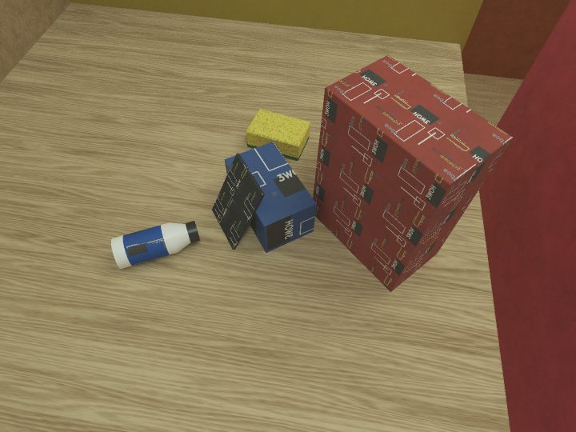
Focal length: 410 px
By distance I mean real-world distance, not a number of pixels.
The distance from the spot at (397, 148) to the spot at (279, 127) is 0.316 m.
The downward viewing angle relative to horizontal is 56°.
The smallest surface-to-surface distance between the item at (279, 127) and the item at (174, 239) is 0.180 m.
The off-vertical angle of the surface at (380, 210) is 0°.
